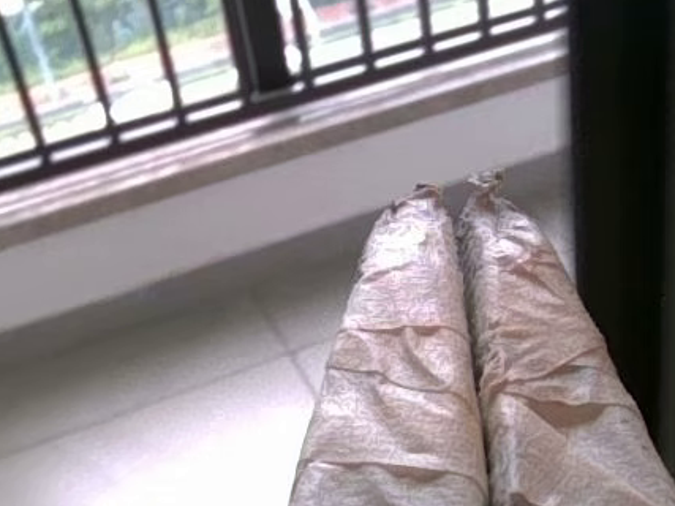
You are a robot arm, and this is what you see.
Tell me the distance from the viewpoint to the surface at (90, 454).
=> The depth of the surface at (90, 454) is 1721 mm.
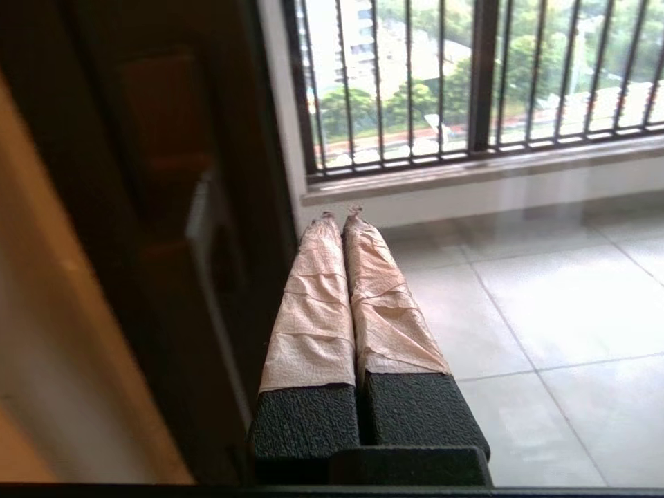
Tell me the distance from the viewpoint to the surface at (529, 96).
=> The depth of the surface at (529, 96) is 1972 mm.
